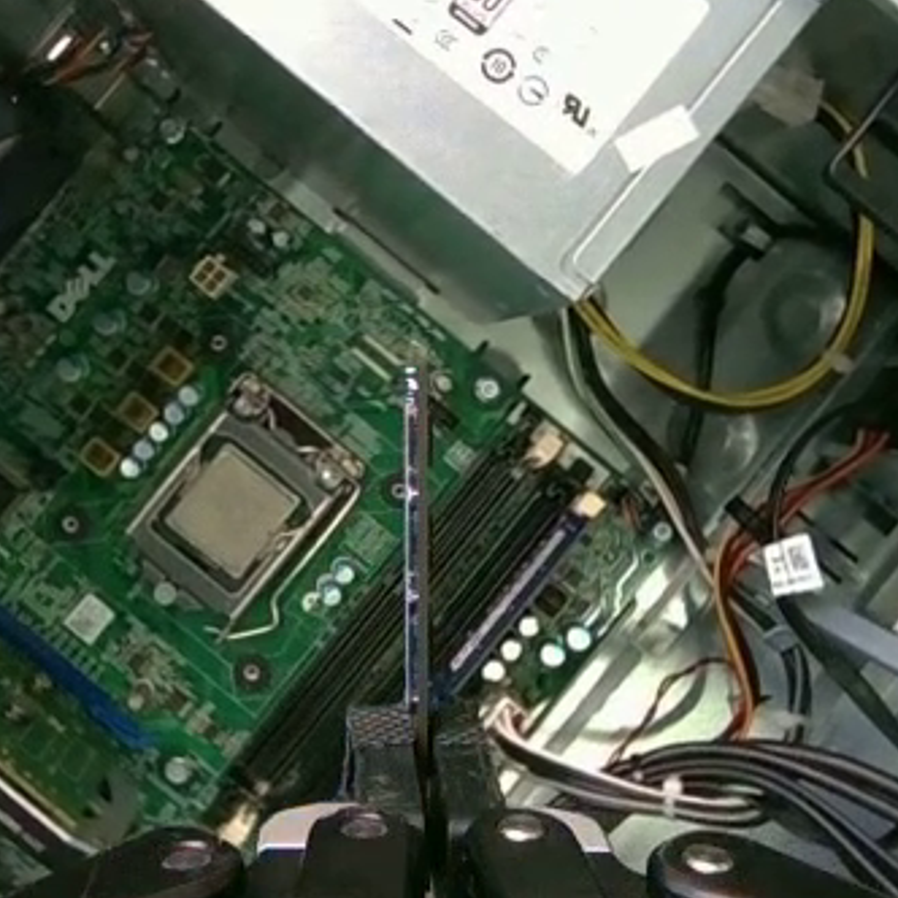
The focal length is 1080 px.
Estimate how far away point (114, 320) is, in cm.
34.0
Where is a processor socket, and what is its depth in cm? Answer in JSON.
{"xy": [261, 490], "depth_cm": 33.9}
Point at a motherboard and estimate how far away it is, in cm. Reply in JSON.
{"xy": [85, 585], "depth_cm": 34.3}
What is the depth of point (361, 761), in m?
0.138
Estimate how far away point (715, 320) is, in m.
0.356
